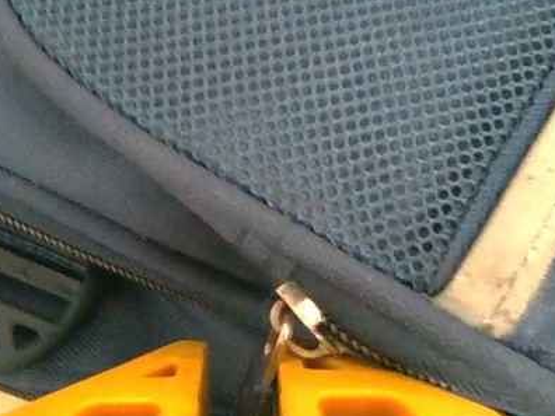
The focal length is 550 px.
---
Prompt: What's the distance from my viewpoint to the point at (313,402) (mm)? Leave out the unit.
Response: 72

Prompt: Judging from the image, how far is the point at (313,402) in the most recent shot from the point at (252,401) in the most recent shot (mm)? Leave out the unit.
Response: 13

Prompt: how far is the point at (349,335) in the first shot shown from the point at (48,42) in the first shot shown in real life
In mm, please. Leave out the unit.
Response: 63

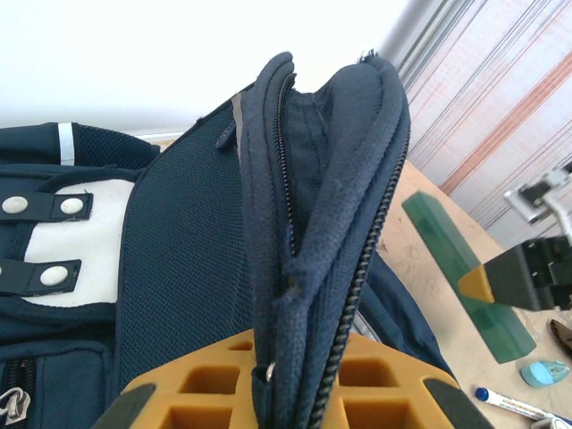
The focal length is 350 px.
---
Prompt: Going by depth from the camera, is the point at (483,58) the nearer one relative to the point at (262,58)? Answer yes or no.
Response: no

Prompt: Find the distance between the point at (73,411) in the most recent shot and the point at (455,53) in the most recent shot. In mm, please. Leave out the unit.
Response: 824

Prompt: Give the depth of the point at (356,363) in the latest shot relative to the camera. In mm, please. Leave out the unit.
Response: 71

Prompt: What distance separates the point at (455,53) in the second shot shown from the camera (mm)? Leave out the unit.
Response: 709

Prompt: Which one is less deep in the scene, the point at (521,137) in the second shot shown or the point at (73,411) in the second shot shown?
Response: point at (73,411) in the second shot shown

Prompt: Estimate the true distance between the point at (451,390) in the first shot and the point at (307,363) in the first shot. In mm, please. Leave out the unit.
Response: 20

